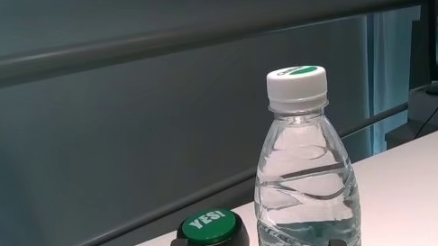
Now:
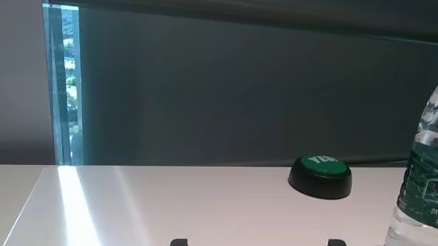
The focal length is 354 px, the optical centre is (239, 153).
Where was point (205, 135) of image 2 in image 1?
[113, 186]
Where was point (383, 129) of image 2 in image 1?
hidden
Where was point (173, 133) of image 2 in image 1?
[76, 197]
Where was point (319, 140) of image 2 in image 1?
[239, 147]
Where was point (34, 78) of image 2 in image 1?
out of view
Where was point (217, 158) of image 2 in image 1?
[136, 203]
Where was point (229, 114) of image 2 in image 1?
[132, 156]
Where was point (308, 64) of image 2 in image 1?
[200, 77]
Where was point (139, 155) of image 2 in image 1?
[44, 233]
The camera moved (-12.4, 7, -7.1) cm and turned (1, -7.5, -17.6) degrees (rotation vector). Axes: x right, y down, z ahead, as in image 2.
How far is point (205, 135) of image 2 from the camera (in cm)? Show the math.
In image 1: (113, 186)
Lens distortion: small
Corrected for the turn = (113, 186) rotated by (-1, 7.5, 17.6) degrees = (158, 159)
Disparity in x = 158 - 205 = -47 px
Pixels from centre = 158 - 239 = -81 px
Depth = (focal length * move right - pixels from centre * move ahead) / disparity = (354 * (-12.4) - (-81) * (-7.1)) / (-47) = (-4389.6 - 575.1) / (-47) = -4964.7 / (-47) = 105.6 cm
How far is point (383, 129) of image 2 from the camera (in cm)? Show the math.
In image 1: hidden, so can't triangulate
Depth by eye ≈ 129.1 cm
